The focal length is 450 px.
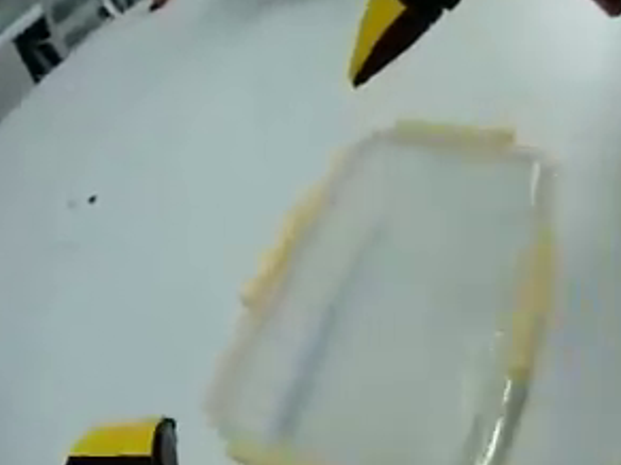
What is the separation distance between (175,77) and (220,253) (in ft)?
1.131

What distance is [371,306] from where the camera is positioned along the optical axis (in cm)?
25.6

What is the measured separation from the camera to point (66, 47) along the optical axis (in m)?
2.391

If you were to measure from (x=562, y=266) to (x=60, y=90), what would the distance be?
34.52 inches

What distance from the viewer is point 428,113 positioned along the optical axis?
1.155 ft

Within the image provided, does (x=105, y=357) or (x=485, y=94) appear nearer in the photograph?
(x=105, y=357)

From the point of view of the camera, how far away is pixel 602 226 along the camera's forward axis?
0.234 metres

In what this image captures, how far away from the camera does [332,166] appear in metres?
0.345

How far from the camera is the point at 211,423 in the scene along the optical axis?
0.242 metres

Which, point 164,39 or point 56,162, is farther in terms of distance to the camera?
point 164,39

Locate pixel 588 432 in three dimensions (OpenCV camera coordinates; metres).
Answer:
(0.124, 0.099, 0.169)

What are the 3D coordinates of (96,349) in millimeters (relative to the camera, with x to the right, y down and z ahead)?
(-166, 86, 306)

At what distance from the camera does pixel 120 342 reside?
30.2cm

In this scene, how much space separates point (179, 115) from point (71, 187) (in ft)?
0.507

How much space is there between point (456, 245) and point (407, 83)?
0.629ft

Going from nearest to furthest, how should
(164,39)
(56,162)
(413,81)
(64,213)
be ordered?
(413,81)
(64,213)
(56,162)
(164,39)

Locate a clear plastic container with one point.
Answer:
(385,317)

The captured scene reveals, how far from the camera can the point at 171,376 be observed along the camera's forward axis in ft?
0.887

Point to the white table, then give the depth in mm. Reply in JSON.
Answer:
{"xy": [69, 277], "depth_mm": 371}
